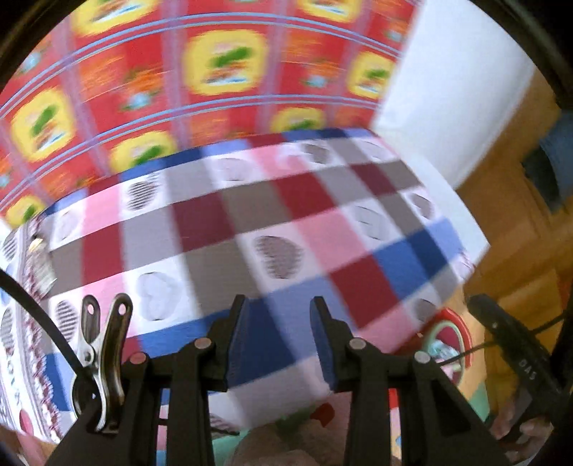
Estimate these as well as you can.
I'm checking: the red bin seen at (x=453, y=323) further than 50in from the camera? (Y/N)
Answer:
N
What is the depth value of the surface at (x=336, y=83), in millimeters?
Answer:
approximately 323mm
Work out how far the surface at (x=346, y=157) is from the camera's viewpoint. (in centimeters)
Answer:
approximately 36.8cm
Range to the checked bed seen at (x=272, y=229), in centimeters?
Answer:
approximately 27.1cm
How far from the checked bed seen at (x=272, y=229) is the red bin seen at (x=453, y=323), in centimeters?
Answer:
approximately 70.8cm
